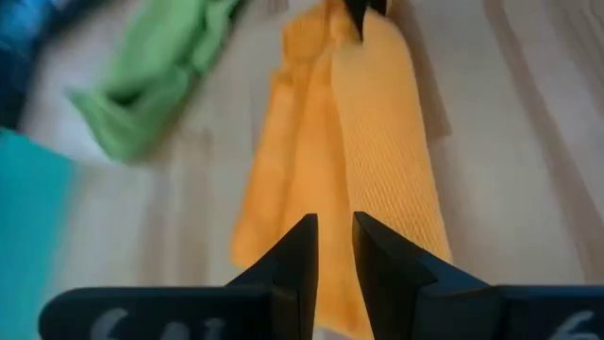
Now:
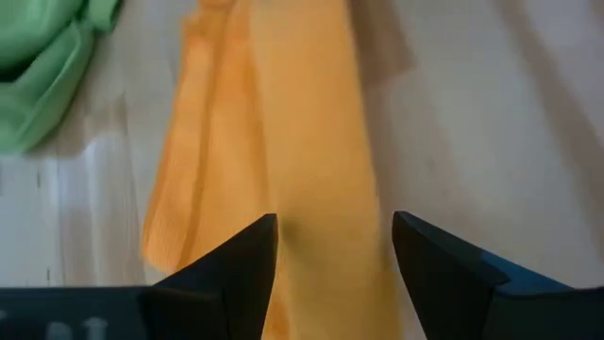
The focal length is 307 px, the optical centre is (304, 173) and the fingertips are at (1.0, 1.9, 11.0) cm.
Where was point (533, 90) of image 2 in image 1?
[546, 166]
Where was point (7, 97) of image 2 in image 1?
[121, 117]
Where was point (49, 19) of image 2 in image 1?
[163, 61]
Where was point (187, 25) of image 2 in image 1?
[276, 73]
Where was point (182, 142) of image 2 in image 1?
[268, 167]
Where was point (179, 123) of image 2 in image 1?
[265, 152]
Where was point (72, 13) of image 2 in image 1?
[179, 57]
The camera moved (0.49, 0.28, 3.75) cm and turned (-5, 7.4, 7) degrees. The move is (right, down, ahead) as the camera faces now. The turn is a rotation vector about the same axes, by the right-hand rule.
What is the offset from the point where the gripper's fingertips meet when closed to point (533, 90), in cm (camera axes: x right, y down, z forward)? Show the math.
In image 1: (546, 166)
Lens distortion: small
With the camera's turn undone = (546, 166) rotated by (5, -7.4, -7) degrees = (485, 116)
Disparity in x = 485 - 533 = -48 px
Pixels from centre = 485 - 304 = 181 px
Depth = (focal length × move right - pixels from centre × move ahead) / disparity = (307 × 0.49 - 181 × 3.75) / (-48) = (150.43 - 678.75) / (-48) = -528.32 / (-48) = 11.0 cm
Right of the camera = (x - centre x) × depth / focal length = (533 - 304) × 11.0 / 307 = 8.2 cm
Down from the camera = (y - centre y) × depth / focal length = (90 - 173) × 11.0 / 307 = -3.0 cm
From the fingertips = (right, down, depth) - fingertips = (8.2, -3.0, 11.0) - (1.0, 1.9, 11.0) = (7.2, -4.9, 0.0) cm
Between the fingers? no
